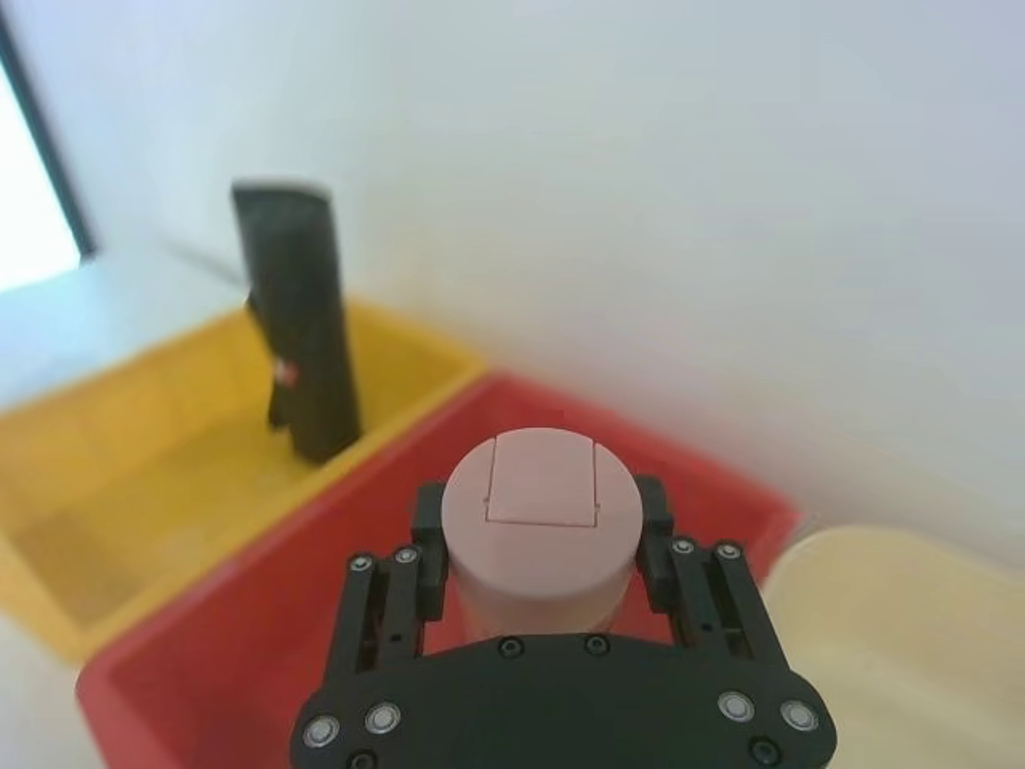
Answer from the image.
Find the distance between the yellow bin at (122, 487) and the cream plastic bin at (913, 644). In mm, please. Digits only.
428

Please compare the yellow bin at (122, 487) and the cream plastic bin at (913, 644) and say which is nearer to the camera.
cream plastic bin

